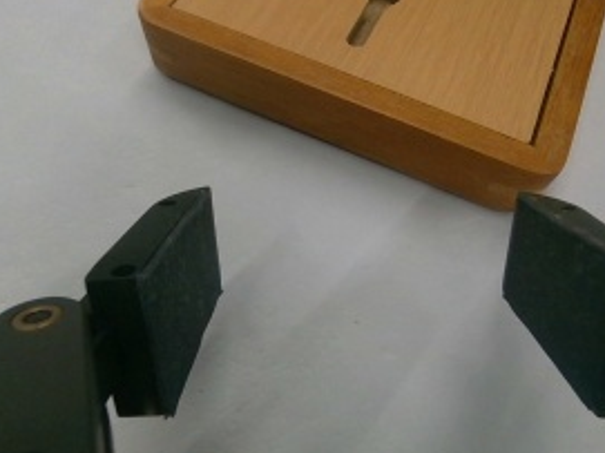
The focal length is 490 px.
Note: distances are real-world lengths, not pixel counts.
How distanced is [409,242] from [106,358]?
0.082 m

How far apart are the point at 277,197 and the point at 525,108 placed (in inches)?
2.73

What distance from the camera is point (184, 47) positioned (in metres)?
0.135

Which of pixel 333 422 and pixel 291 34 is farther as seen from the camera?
pixel 291 34

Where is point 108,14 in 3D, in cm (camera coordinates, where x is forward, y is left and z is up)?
(16.4, 6.4, 7.0)

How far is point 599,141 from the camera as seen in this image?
0.478 ft

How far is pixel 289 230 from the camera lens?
12.9 centimetres

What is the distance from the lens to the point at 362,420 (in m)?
0.106

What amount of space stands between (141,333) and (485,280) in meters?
0.088

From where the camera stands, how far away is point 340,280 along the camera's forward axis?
122mm

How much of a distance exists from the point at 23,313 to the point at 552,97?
0.128 m

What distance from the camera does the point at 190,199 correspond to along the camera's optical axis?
9.3 cm

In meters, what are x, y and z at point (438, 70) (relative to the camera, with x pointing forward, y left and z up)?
(0.128, -0.037, 0.042)

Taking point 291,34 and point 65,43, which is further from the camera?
point 65,43

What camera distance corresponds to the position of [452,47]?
132mm

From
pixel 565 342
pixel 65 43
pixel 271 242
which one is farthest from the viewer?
pixel 65 43

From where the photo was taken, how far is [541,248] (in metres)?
0.091

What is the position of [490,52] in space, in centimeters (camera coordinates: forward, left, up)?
(13.2, -5.2, 4.8)

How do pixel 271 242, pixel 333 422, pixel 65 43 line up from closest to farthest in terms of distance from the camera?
pixel 333 422
pixel 271 242
pixel 65 43

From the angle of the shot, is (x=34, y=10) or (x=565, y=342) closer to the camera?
(x=565, y=342)

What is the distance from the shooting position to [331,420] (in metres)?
0.106

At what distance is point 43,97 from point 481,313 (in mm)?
138

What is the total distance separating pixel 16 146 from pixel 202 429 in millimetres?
94
